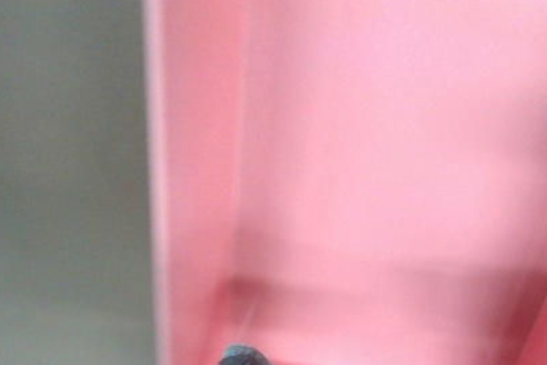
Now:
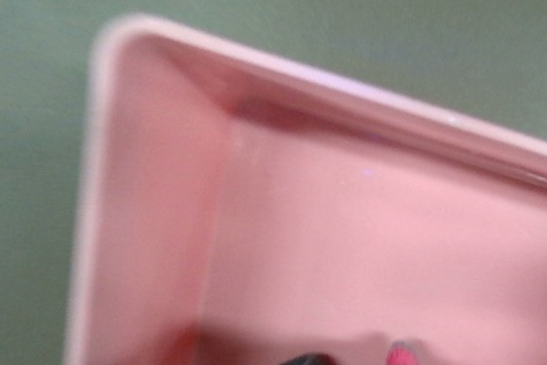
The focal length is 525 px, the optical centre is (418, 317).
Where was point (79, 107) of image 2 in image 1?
out of view
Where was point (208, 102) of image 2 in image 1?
out of view
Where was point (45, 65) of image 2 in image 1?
out of view
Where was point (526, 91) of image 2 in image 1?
out of view
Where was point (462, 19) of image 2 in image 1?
out of view
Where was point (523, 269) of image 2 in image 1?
[539, 32]
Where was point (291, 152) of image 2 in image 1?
out of view
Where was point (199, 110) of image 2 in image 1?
out of view
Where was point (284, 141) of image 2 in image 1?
out of view
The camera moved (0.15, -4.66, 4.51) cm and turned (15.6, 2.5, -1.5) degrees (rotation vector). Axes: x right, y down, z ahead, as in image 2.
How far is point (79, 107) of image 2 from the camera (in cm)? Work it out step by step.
Match in image 1: out of view, so can't triangulate
Estimated depth ≈ 23.2 cm
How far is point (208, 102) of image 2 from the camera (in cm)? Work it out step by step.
Match in image 1: out of view, so can't triangulate
Estimated depth ≈ 20.6 cm
